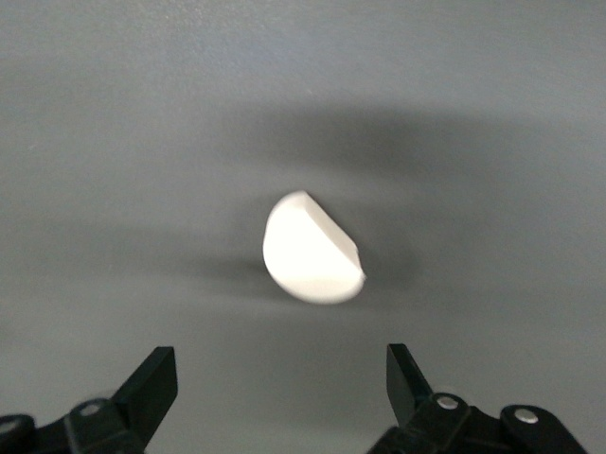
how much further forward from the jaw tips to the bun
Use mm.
43
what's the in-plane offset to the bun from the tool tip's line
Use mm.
right 14 and up 48
